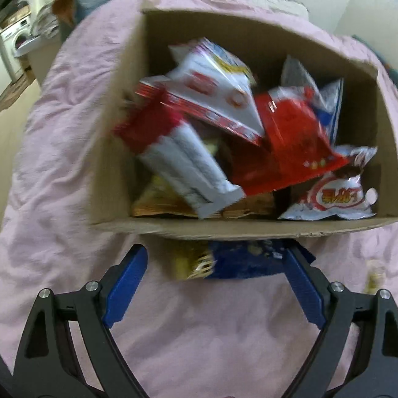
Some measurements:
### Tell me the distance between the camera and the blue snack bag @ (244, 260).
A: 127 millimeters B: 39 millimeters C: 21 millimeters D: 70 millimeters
A: 127 millimeters

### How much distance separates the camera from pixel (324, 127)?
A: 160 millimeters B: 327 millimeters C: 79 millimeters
A: 160 millimeters

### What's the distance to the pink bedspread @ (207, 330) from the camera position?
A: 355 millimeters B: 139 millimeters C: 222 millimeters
B: 139 millimeters

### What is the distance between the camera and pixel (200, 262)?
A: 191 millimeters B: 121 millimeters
B: 121 millimeters

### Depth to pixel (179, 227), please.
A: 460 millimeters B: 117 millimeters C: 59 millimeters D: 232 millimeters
B: 117 millimeters

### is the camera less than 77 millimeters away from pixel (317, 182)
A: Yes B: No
B: No

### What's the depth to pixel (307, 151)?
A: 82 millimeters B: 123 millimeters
B: 123 millimeters

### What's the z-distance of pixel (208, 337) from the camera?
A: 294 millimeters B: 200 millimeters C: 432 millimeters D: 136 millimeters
D: 136 millimeters

